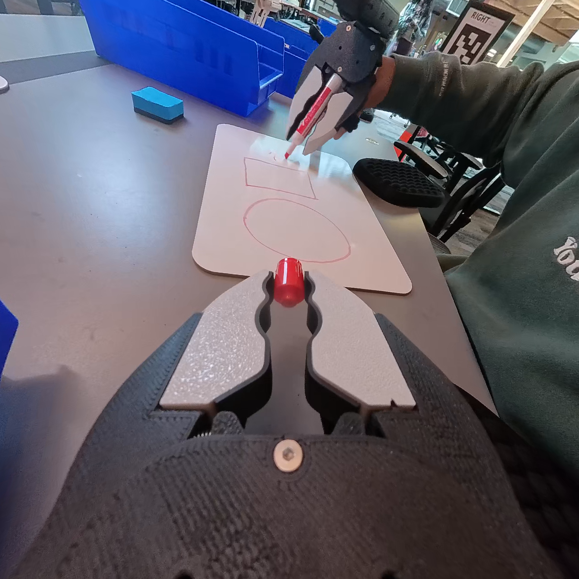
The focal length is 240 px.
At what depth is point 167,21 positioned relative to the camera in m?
0.359

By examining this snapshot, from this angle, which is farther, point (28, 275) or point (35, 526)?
point (28, 275)

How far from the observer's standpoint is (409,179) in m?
0.442

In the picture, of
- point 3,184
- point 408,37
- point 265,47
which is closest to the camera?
point 3,184

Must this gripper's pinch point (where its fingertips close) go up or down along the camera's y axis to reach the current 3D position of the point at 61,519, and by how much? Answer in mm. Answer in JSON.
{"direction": "down", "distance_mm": 51}

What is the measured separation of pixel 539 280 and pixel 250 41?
0.475m

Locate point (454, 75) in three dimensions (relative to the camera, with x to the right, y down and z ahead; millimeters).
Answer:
(240, -311, 353)

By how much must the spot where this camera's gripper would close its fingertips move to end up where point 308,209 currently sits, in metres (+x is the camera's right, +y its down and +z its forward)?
(0.024, -0.092, 0.161)

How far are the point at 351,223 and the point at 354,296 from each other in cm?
23.7

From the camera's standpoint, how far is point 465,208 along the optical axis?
102.0cm

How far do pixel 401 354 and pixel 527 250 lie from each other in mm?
263

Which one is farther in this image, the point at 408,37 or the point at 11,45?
the point at 408,37

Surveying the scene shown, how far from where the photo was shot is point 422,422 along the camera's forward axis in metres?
0.060

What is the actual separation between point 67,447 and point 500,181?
1.147 metres

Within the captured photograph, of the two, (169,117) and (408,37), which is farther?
(408,37)

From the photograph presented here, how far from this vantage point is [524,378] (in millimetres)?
193

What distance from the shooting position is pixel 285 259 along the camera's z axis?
0.482 ft

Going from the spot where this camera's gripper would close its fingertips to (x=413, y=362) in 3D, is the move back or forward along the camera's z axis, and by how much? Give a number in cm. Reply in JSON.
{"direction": "back", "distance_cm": 6.9}

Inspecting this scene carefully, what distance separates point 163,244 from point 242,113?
0.364 m

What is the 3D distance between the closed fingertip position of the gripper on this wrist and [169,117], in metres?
0.337

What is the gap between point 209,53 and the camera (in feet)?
1.247

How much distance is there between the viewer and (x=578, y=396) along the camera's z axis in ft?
0.543

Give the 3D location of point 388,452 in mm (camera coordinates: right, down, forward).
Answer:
(21, 34, 51)

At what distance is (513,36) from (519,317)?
761.0 cm

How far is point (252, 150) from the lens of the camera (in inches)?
14.23

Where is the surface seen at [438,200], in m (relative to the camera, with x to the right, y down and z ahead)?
(0.272, -0.163, 0.442)

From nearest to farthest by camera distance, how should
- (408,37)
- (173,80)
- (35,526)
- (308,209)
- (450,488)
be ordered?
(450,488), (35,526), (308,209), (173,80), (408,37)
